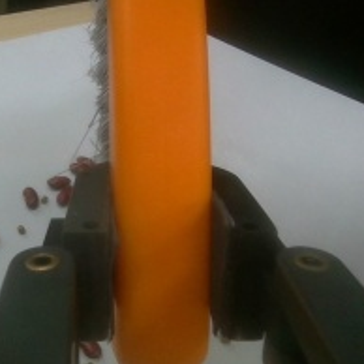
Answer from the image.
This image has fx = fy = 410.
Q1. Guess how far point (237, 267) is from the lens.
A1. 8.0 cm

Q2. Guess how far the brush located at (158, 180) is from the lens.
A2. 8.5 cm

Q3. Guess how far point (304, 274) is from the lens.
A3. 7.1 cm

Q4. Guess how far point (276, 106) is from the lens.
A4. 41.9 cm

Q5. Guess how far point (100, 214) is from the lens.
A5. 8.0 cm

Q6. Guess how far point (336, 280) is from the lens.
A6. 7.0 cm

